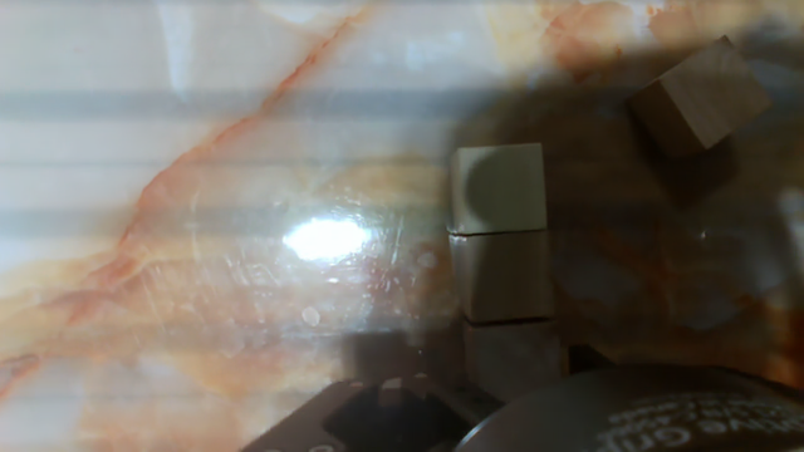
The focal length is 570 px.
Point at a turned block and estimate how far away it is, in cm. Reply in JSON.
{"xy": [500, 261], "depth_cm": 19.6}
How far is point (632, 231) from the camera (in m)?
0.227
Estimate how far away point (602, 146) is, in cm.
22.7
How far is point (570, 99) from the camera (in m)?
0.227
